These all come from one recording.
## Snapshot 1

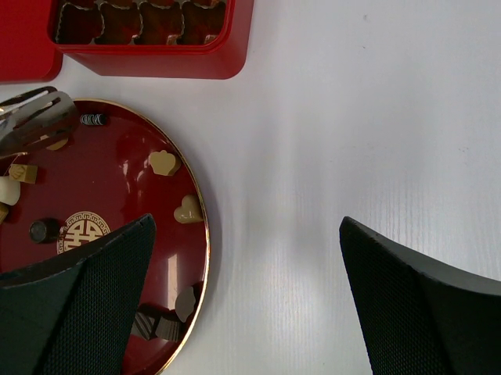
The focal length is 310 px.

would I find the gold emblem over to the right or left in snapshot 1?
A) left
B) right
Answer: A) left
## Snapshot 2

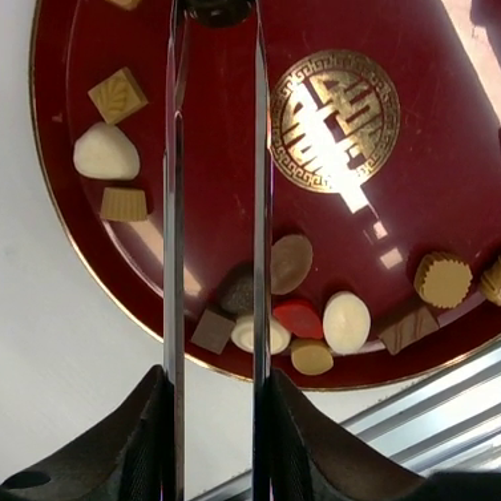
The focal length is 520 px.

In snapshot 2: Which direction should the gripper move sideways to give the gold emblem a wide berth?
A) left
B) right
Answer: A) left
